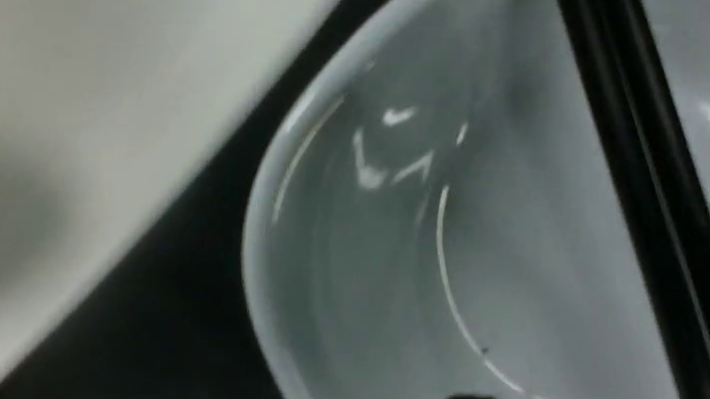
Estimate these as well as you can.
[request] Based on this photo, what's the distance between the surface at (98,90) and the surface at (59,283)?
[reply] 36 millimeters
[request] depth from camera for the surface at (495,56)
[reply] 164 millimeters
[request] Looking at this photo, what's the depth of the surface at (661,254)?
[reply] 142 millimeters
[request] For this image, determine the depth of the surface at (181,344).
[reply] 170 millimeters
